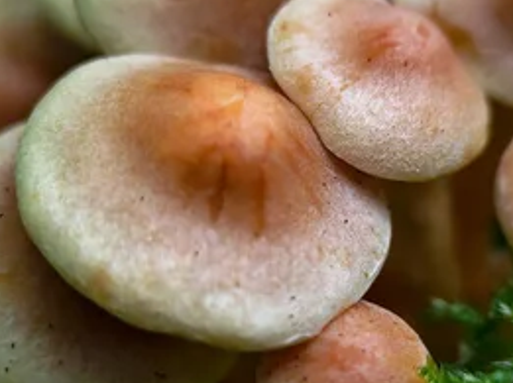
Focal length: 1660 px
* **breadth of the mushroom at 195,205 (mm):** 37
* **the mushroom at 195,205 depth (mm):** 162
